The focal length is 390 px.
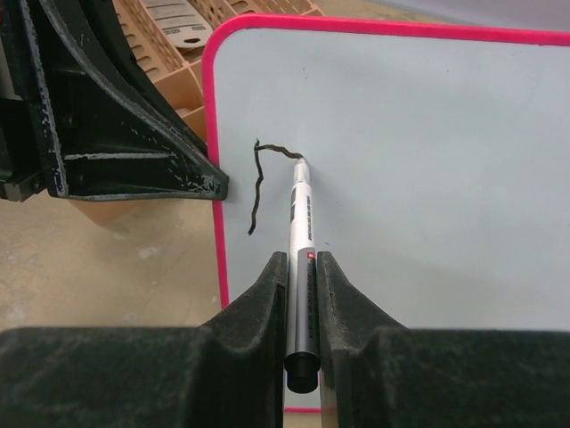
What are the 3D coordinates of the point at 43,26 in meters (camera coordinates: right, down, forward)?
(-0.100, -0.078, 0.166)

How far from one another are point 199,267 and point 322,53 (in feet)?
0.907

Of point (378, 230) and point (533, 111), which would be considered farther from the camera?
point (378, 230)

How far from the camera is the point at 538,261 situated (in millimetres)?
237

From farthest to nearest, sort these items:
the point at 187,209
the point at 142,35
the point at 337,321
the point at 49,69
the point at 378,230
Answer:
the point at 142,35 > the point at 187,209 > the point at 378,230 > the point at 49,69 > the point at 337,321

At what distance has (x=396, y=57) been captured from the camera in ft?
0.611

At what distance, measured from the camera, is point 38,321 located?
1.265 feet

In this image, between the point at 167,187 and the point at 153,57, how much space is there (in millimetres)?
372

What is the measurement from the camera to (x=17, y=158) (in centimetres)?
18.3

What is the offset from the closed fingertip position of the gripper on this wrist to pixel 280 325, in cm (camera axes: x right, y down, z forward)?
(-0.8, 1.0, -5.4)

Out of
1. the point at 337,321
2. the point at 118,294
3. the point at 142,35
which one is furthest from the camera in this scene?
the point at 142,35

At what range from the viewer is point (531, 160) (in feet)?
0.677

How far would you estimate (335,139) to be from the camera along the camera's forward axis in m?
0.209

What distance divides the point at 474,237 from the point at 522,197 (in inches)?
1.41

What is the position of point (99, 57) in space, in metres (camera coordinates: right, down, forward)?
(-0.085, -0.072, 0.182)

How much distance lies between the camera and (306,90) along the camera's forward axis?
0.646ft

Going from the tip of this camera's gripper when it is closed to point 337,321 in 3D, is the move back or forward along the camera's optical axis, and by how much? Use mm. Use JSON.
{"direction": "back", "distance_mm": 68}

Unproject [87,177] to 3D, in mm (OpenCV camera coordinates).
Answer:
(-102, -19, 205)

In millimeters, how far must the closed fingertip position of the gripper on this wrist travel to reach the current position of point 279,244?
96

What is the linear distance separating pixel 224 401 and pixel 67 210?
451 mm

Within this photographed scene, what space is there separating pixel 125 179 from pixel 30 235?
285 millimetres

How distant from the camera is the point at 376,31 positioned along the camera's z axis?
0.181 m

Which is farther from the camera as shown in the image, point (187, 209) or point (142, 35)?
point (142, 35)

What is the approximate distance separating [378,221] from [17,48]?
0.192 metres

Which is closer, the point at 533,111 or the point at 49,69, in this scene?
the point at 49,69

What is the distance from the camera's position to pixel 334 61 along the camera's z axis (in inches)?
7.45

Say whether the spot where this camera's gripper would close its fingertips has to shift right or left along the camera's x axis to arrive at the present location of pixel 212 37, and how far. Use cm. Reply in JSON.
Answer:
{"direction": "left", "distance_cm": 4.1}
